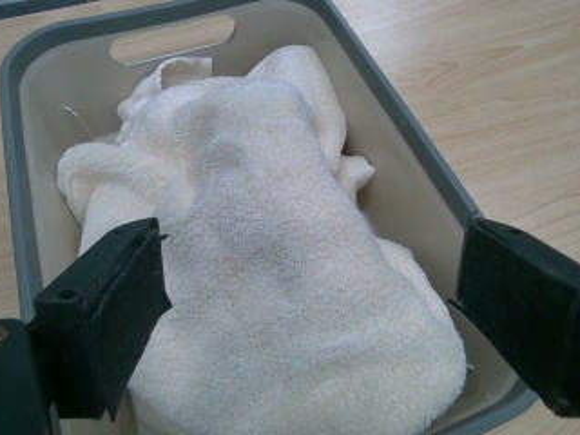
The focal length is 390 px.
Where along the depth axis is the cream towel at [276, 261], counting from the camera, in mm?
Somewhere near 153 millimetres.
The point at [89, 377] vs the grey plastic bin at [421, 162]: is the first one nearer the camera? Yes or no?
yes
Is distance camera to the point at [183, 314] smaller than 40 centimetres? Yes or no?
yes
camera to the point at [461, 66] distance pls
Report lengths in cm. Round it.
35 centimetres, roughly.
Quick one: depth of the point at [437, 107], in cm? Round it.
Roughly 33 centimetres.
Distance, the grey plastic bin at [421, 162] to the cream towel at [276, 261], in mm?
About 100 millimetres.
